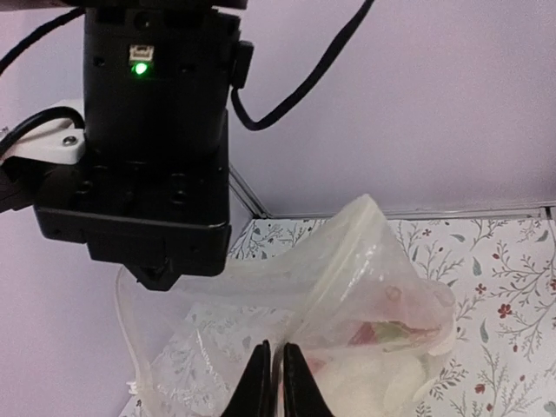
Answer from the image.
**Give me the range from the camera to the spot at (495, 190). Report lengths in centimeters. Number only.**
39.4

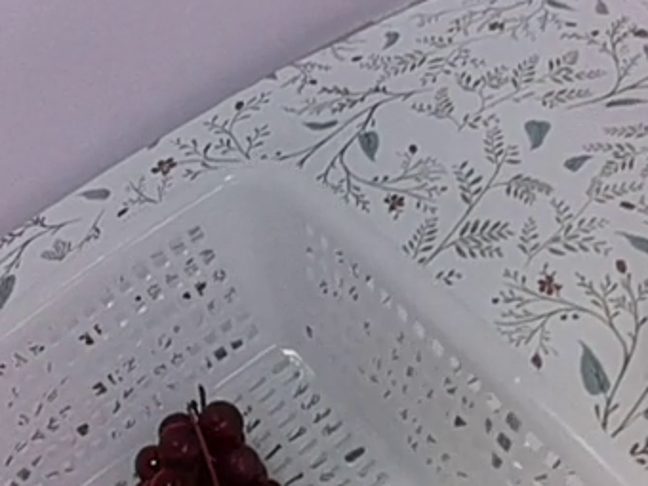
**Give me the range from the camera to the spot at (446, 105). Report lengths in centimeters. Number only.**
46.8

